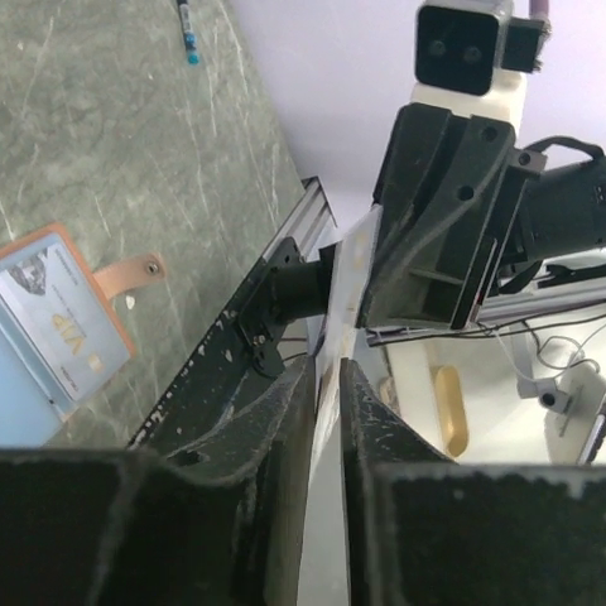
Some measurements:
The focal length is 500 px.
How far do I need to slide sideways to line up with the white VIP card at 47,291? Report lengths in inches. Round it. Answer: Left by 7 inches
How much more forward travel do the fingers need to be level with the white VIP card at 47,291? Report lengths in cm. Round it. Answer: About 11 centimeters
